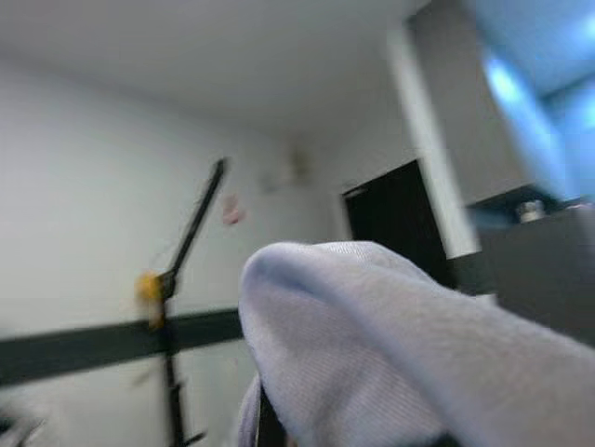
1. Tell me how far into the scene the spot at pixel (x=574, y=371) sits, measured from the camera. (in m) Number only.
0.064
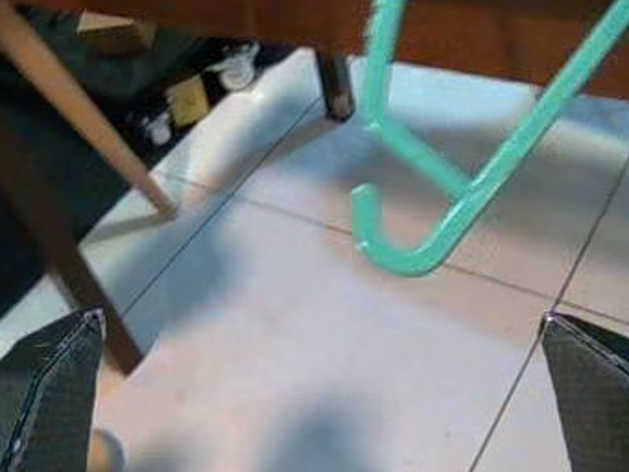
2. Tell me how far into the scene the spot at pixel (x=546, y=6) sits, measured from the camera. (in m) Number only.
0.294
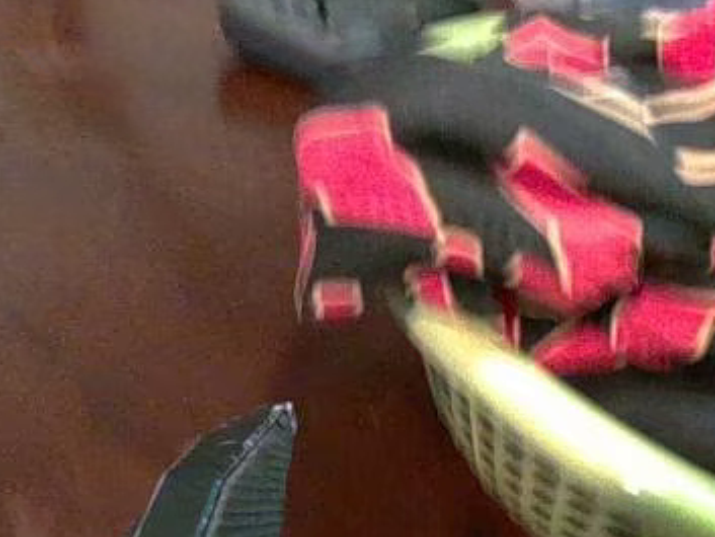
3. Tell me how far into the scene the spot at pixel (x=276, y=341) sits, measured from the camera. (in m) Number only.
0.274
